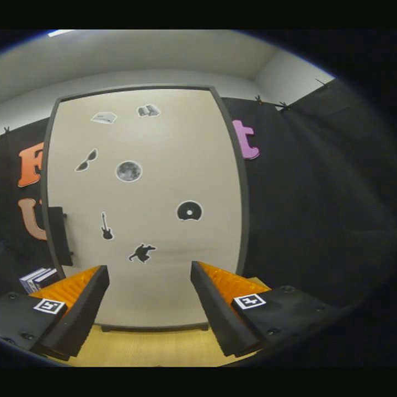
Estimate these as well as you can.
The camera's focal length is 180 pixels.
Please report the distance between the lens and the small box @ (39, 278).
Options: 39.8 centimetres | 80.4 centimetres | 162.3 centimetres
39.8 centimetres
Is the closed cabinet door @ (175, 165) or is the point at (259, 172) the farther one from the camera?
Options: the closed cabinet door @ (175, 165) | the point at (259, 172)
the point at (259, 172)
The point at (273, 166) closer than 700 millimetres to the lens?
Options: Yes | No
No
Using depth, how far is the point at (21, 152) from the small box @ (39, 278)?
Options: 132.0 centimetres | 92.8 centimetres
92.8 centimetres
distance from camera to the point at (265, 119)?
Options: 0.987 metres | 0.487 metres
0.987 metres
